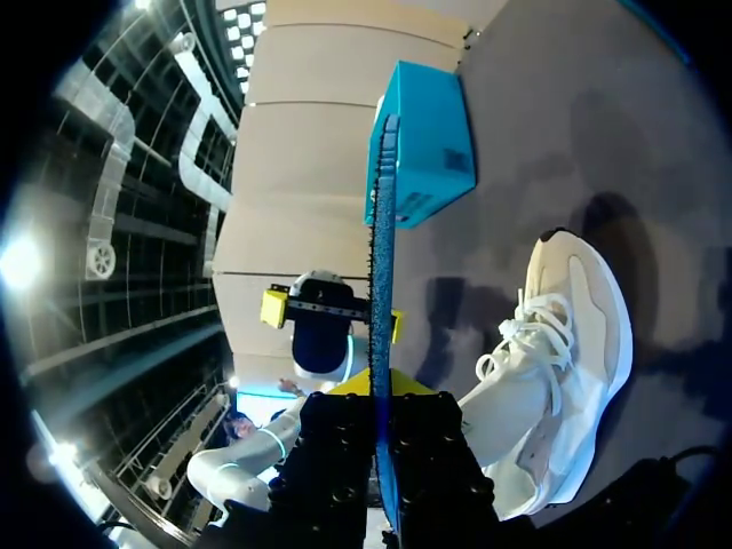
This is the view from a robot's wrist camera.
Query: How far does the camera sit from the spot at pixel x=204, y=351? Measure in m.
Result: 5.105 m
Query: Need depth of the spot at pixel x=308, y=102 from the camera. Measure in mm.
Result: 1447 mm
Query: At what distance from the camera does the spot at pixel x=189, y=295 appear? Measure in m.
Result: 4.648 m
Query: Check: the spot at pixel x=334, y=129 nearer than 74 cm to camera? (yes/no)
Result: no
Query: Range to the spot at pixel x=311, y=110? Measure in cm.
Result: 148.6 cm
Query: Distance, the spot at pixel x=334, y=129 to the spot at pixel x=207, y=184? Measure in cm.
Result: 478.8 cm
